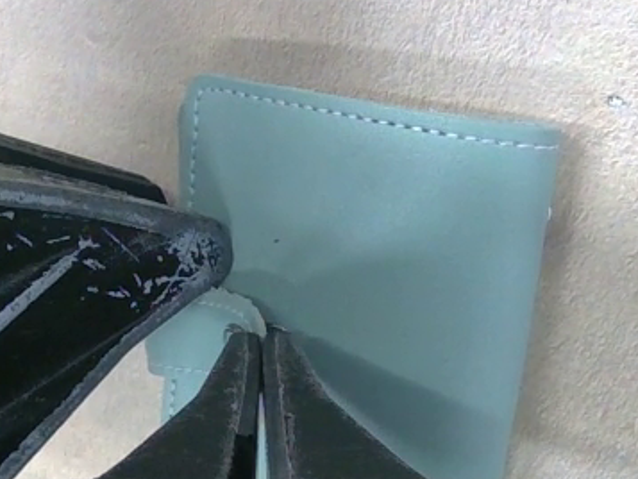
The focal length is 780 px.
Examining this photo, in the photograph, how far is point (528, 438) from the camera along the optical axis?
15.9 cm

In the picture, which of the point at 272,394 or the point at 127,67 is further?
the point at 127,67

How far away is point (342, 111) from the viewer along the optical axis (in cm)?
14.5

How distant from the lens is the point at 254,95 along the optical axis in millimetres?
151

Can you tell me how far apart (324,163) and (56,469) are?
135mm

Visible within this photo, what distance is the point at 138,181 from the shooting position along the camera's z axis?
0.166m

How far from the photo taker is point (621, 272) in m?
0.144

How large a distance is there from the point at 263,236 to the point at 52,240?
0.044 m

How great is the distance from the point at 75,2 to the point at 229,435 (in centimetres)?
12.4

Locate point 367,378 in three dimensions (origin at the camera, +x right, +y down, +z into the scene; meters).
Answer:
(0.009, 0.027, 0.151)

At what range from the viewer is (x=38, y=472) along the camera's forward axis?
225 millimetres

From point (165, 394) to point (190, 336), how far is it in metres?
0.027

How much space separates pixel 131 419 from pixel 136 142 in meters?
0.075

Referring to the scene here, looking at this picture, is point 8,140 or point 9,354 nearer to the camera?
point 9,354

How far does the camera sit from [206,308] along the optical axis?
0.522ft

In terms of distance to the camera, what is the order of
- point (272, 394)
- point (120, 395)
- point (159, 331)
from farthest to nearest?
point (120, 395) → point (159, 331) → point (272, 394)

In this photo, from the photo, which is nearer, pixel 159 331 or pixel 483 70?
pixel 483 70

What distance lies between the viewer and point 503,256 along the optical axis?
14.1 cm

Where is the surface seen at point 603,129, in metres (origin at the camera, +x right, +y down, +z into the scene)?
(0.049, -0.019, 0.139)

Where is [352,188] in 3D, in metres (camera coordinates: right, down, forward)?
(0.006, -0.009, 0.146)

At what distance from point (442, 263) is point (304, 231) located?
27mm

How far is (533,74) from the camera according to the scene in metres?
0.142

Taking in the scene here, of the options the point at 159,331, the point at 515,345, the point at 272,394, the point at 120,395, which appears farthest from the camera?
the point at 120,395
